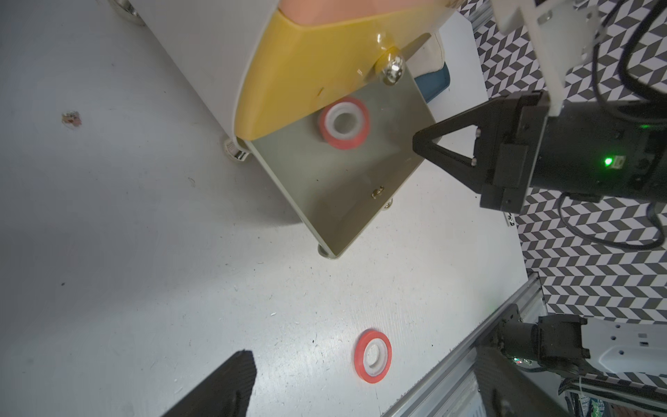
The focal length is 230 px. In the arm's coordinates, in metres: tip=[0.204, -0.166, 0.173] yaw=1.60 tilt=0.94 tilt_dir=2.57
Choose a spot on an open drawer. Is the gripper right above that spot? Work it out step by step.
Open drawer: pixel (325, 188)
Spot straight below the gripper: (248, 317)
Error right in the picture ≈ 0.063 m
Error up in the picture ≈ 0.125 m
Picture right, in the arm's axes = (cos(yaw), sin(yaw)) = (cos(1.60), sin(1.60)) = (-0.029, 1.000)
Picture up, in the arm's axes = (-sin(yaw), cos(yaw)) = (-1.000, -0.029)
Move = error right * picture right + error up * picture up = 0.063 * (-0.029, 1.000) + 0.125 * (-1.000, -0.029) = (-0.127, 0.059) m
New position = tip + move = (0.204, -0.166) + (-0.127, 0.059) = (0.077, -0.107) m
Distance to move = sqrt((-0.127)^2 + 0.059^2) = 0.140 m
Lined up (within 0.02 m)? 0.140 >= 0.02, so no
